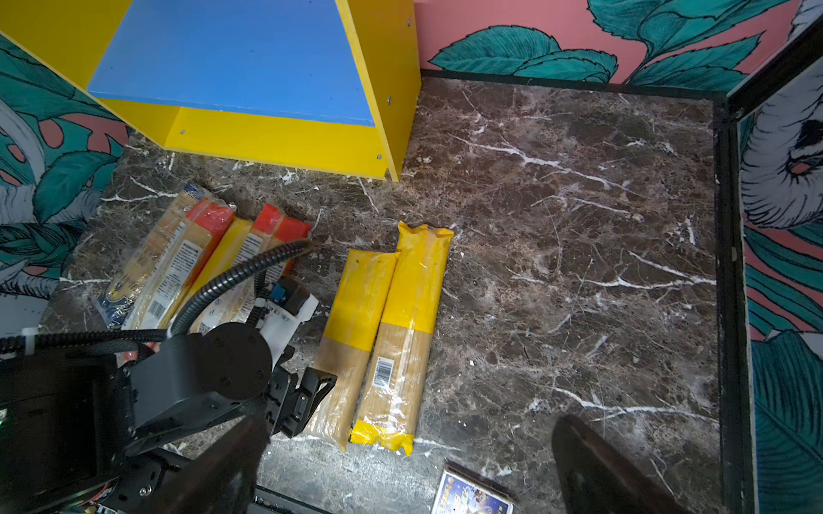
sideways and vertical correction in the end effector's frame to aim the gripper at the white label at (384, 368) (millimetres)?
left 36; down 223
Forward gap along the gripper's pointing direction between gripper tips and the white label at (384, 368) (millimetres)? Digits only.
247
